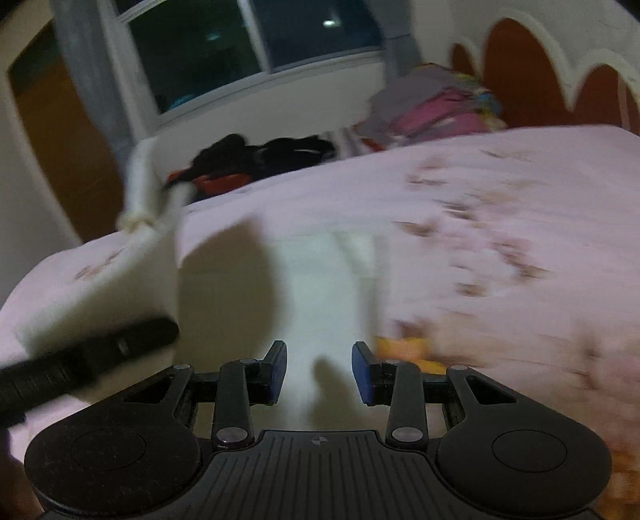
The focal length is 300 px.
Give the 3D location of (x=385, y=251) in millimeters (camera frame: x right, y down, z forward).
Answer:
(62, -25, 289)

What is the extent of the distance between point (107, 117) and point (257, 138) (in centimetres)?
107.1

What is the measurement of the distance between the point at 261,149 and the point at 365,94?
35.87 inches

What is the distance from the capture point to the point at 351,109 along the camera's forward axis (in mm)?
1676

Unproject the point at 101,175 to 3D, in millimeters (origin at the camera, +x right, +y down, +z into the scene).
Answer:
(-1699, -778, 1743)

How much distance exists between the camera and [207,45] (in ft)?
4.512

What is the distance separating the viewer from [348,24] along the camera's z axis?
1.347 meters

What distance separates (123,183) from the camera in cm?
179.6

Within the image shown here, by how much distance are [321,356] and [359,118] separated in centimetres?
185.1

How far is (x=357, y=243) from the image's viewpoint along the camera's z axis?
0.301 meters

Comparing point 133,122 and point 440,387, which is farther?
point 133,122

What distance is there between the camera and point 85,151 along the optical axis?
1594 mm

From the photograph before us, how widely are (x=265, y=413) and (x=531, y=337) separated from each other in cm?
19.9

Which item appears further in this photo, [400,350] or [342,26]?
[342,26]

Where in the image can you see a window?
(248, 36)

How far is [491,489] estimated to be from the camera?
3.7 centimetres

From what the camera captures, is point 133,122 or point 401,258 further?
point 133,122

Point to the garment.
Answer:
[328,288]

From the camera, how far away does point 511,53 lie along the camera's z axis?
0.809 metres
